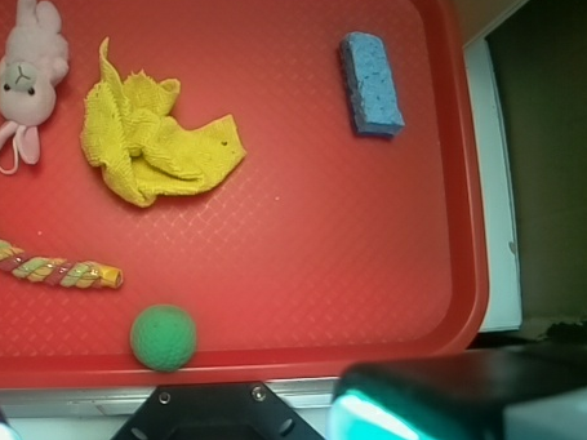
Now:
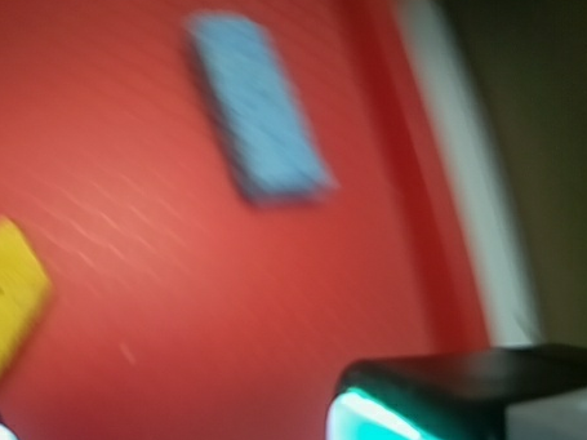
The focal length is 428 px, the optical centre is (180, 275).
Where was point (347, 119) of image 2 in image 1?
[419, 101]
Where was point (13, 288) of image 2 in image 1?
[231, 148]
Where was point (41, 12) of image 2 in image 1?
[262, 13]
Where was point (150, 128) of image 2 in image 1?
[310, 85]
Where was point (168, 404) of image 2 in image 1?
[293, 231]
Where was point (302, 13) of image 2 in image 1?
[404, 38]
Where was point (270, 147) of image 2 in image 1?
[375, 103]
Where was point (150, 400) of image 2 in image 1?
[284, 226]
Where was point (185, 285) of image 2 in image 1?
[314, 170]
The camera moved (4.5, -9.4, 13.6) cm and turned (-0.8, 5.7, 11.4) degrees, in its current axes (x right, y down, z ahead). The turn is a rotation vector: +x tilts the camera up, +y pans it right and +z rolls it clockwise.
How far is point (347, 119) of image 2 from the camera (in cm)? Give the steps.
In image 1: (419, 101)
Lens distortion: too large to triangulate
Depth by eye ≈ 17.5 cm
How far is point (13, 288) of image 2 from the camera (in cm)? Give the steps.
In image 1: (231, 148)
Lens distortion: small
Without the rotation = (231, 148) rotated by (0.8, -5.7, -11.4) degrees = (162, 139)
Disparity in x = 162 - 13 = 149 px
Pixels from centre = 162 - 180 = -18 px
Depth = (focal length * move right - pixels from centre * move ahead) / disparity = (428 * 4.5 - (-18) * 13.6) / 149 = (1926 - (-244.8)) / 149 = 2170.8 / 149 = 14.6 cm
